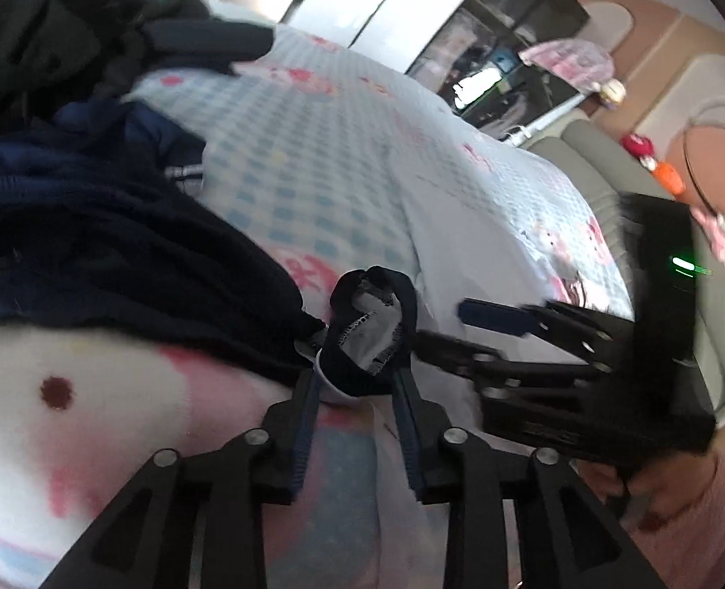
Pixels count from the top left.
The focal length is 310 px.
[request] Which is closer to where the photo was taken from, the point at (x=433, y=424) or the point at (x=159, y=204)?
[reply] point at (x=433, y=424)
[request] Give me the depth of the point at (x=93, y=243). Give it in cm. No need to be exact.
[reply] 9
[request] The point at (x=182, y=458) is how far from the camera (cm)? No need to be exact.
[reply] 6
